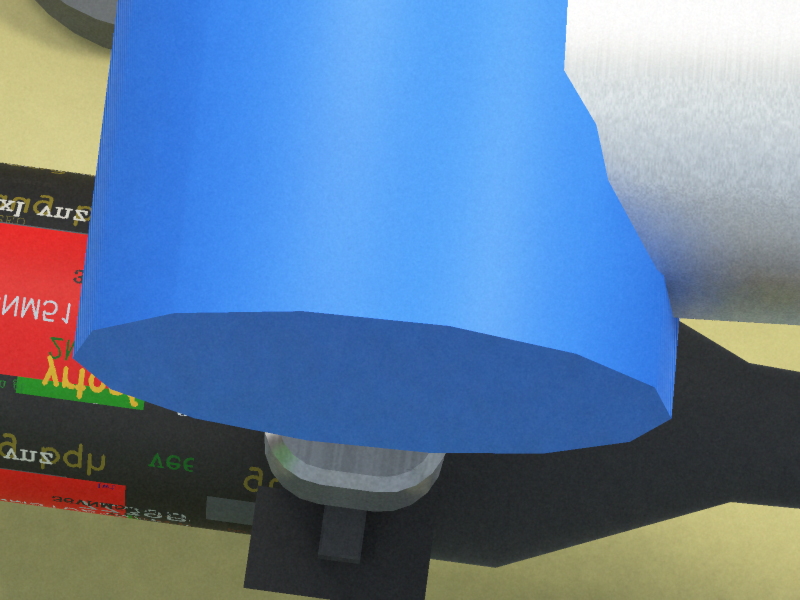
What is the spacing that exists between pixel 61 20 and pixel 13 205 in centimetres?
20.3

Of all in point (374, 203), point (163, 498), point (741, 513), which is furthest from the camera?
point (741, 513)

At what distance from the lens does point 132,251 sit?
474mm

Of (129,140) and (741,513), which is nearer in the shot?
(129,140)

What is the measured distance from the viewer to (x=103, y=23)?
875 millimetres

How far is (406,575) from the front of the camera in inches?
25.60

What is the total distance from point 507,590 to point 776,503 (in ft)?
0.504

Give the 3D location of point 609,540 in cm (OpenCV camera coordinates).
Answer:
(5.7, 6.5, 86.3)

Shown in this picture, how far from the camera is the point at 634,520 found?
0.714 meters

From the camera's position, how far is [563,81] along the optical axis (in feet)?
1.537

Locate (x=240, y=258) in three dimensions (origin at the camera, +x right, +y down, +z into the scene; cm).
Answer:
(-2.3, -0.6, 45.9)

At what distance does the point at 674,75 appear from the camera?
0.466 meters

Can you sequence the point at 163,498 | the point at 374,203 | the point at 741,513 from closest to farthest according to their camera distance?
the point at 374,203 < the point at 163,498 < the point at 741,513

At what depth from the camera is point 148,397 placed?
520mm

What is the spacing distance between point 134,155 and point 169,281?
0.083 ft

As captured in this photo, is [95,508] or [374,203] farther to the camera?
[95,508]

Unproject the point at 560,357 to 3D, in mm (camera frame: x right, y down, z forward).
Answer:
(23, 8, 465)

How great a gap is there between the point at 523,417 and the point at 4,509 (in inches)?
14.99

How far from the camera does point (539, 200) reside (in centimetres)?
46.3

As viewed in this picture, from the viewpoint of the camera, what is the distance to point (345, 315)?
453mm

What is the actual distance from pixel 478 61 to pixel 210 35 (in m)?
0.041

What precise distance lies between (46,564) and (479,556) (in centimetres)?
18.8

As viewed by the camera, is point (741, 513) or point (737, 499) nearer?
point (737, 499)
